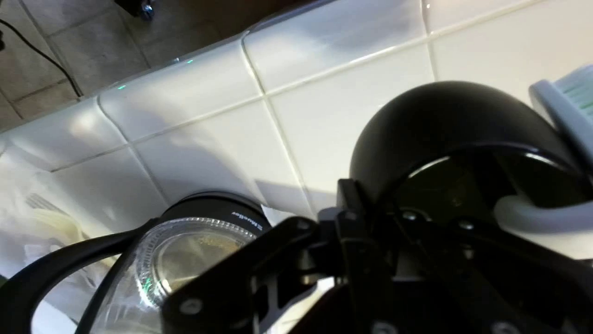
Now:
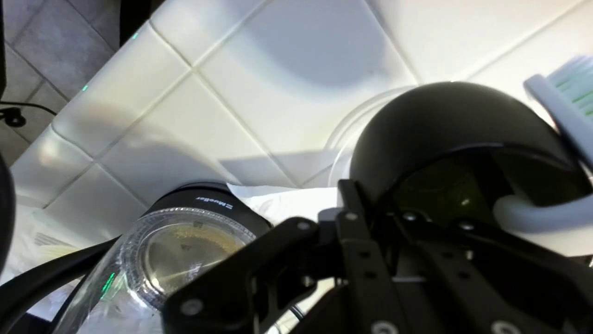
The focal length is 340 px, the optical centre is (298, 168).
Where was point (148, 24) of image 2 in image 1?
[239, 44]
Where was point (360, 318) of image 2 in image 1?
on the gripper
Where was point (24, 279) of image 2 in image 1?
[53, 260]
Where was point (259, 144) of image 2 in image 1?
[298, 177]
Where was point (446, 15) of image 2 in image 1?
hidden
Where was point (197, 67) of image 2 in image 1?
[269, 95]
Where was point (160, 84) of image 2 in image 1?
[228, 98]
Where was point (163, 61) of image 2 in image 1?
[240, 80]
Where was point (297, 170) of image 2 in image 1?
[321, 206]
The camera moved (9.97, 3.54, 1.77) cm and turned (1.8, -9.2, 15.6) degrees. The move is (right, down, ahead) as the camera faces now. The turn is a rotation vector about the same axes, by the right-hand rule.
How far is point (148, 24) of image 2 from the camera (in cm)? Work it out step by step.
Same point in image 1: (239, 44)
Lens distortion: small
Without the rotation = (239, 44) rotated by (-1.8, 9.2, -15.6) degrees = (265, 71)
Disparity in x = 265 − 148 = 117 px
Pixels from centre = 265 − 298 = -33 px
Depth = (focal length × move right − pixels from centre × move ahead) / disparity = (340 × 9.97 − (-33) × 1.77) / 117 = (3389.8 − (-58.41)) / 117 = 3448.21 / 117 = 29.5 cm
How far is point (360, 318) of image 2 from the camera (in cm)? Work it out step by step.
Same point in image 1: it moves with the camera, so can't triangulate
Depth ≈ 7.2 cm
